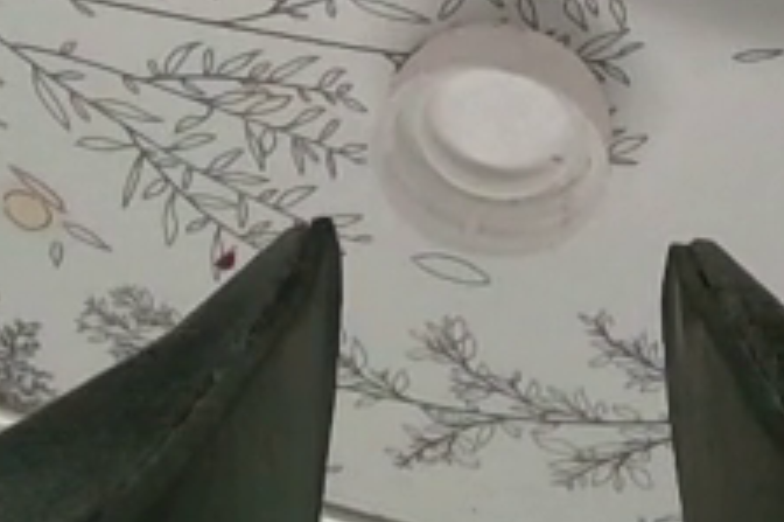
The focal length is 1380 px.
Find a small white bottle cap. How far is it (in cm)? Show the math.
Pixel: (495, 113)
Edge pixels: (379, 138), (607, 138)
Span in the image = 607 − 379 = 228 px
True span ≈ 3.1 cm
Depth = focal length × true span ÷ span in the image = 1380 × 3.1 ÷ 228 = 18.8 cm
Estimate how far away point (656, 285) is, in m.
0.196
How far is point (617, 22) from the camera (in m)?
0.174
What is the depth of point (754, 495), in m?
0.088
